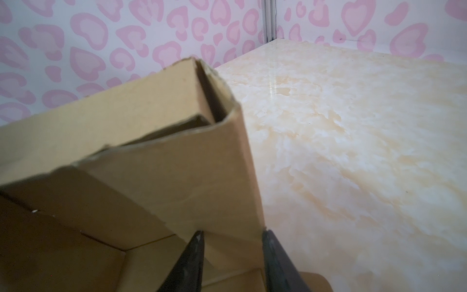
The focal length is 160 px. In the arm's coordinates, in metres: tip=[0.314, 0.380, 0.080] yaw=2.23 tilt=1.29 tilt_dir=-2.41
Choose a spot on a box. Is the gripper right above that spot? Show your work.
Box: pixel (76, 237)
Spot straight below the gripper: (249, 268)
Offset right in the picture ≈ -0.137 m
Offset up in the picture ≈ 0.015 m
Picture right, in the arm's axes = (cos(yaw), sin(yaw)) = (cos(2.23), sin(2.23)) = (-0.612, 0.790)
Picture up, in the arm's axes = (-sin(yaw), cos(yaw)) = (-0.790, -0.612)
Move = offset right × picture right + offset up × picture up = -0.137 × (-0.612, 0.790) + 0.015 × (-0.790, -0.612) = (0.072, -0.117) m
Goal = tip + move = (0.314, 0.380) + (0.072, -0.117) = (0.386, 0.263) m
Distance to move = √(0.072² + (-0.117)²) = 0.137 m
Lined up (within 0.02 m)? 0.137 ≥ 0.02, so no
